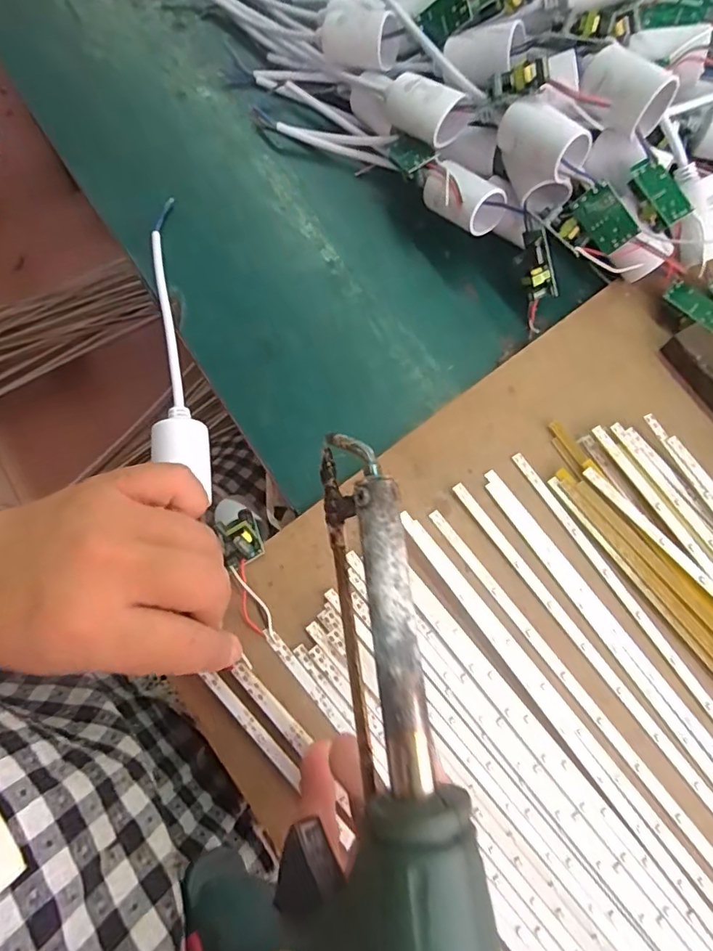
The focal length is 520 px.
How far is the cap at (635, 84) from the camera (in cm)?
27.3
